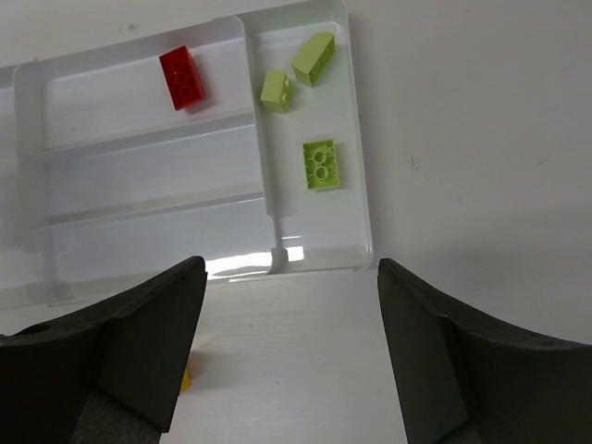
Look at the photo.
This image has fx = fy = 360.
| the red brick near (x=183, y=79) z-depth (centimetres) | 38 |
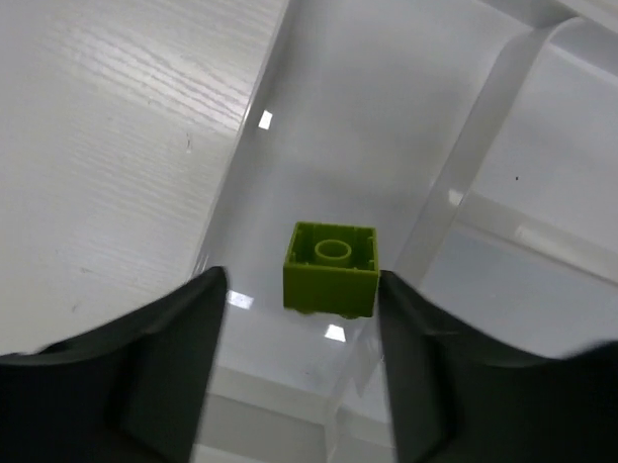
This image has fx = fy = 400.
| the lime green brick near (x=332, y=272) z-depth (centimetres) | 13 |
